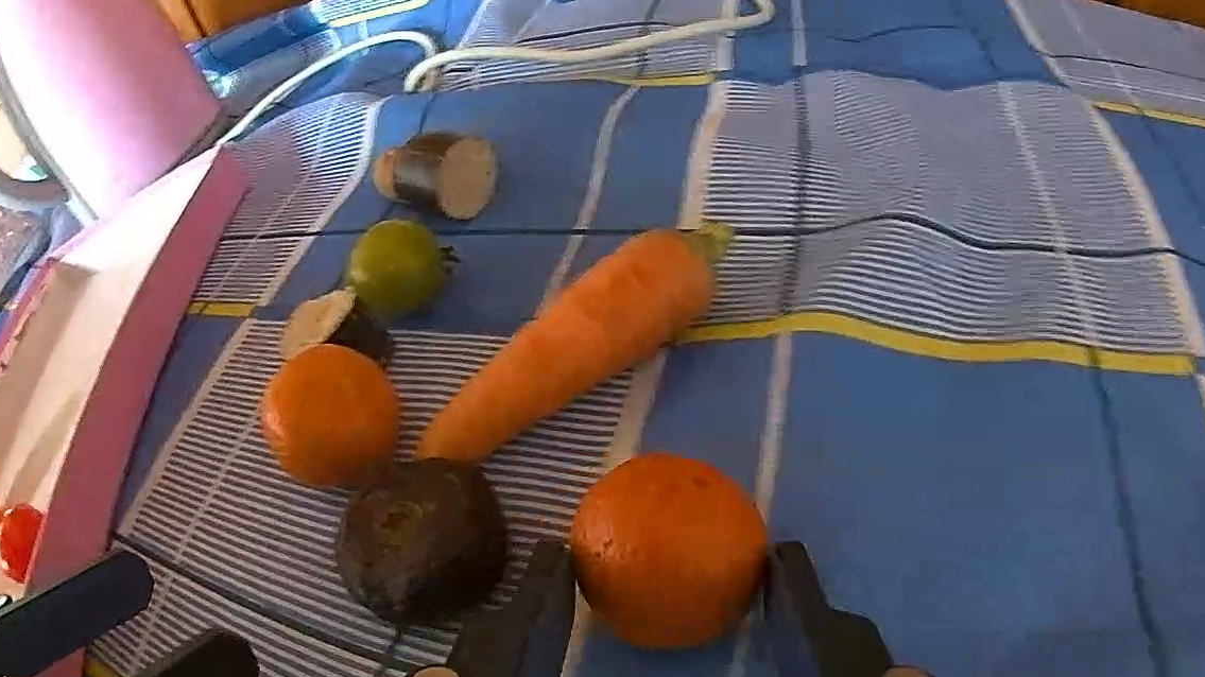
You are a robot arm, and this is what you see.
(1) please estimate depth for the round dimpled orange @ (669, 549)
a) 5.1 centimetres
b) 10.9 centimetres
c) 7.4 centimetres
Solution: b
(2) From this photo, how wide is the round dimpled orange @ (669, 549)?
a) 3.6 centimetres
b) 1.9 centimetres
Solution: a
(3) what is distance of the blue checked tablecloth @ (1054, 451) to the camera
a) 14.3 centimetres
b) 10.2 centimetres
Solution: a
